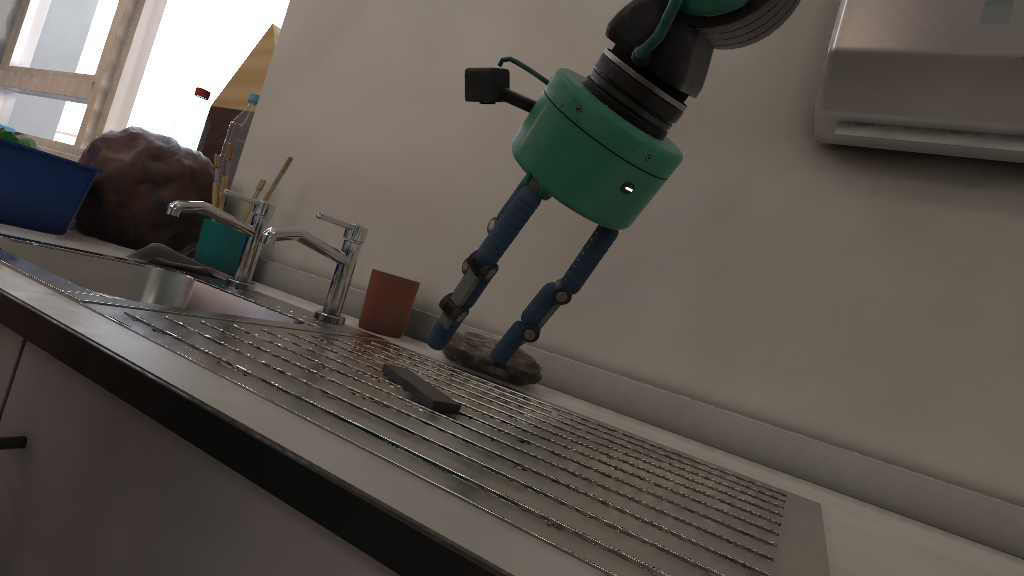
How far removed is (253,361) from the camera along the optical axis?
1.448 feet

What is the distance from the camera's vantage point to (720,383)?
29.75 inches

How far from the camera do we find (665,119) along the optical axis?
34.7 centimetres

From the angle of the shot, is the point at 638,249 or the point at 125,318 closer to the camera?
the point at 125,318

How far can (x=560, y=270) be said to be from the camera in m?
0.89

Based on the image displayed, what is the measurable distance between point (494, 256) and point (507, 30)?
2.517 feet

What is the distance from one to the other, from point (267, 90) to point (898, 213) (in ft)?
4.04

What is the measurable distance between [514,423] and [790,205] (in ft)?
1.66

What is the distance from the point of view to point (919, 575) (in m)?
0.40

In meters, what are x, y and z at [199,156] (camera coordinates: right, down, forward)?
(-0.643, -0.271, 1.177)

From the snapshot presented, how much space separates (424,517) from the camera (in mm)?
249

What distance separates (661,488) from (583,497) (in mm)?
108

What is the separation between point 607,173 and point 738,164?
20.90 inches

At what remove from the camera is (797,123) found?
30.16 inches

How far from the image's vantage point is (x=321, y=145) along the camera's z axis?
3.868 feet

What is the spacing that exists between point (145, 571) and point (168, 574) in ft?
0.07

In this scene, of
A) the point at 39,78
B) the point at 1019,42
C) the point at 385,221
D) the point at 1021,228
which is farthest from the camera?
the point at 39,78

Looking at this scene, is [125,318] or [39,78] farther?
[39,78]

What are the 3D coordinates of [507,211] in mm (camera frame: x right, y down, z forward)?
(-3, -49, 368)

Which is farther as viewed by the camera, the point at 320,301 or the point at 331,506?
the point at 320,301

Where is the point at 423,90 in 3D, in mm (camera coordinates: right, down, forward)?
(-167, -372, 1077)

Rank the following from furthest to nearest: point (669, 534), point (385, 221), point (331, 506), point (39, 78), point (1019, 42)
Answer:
point (39, 78)
point (385, 221)
point (1019, 42)
point (669, 534)
point (331, 506)

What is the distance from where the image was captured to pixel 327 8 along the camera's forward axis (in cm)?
124.2
